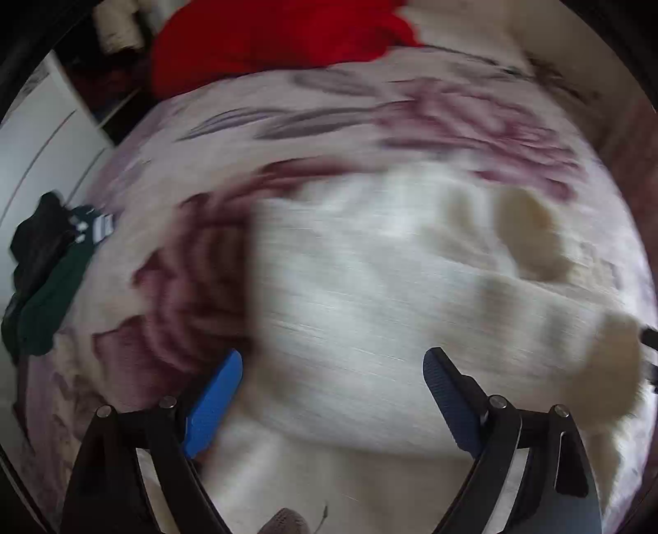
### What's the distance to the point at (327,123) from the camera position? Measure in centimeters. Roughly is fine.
34 cm from the camera.

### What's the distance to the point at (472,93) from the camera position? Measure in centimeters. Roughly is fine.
38 cm from the camera.

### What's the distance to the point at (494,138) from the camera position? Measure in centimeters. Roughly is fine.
31 cm from the camera.

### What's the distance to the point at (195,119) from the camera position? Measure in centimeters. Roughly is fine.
39 cm from the camera.

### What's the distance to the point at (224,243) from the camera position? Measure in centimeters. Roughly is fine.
24 cm from the camera.

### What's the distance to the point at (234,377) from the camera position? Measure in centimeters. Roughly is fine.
10 cm from the camera.

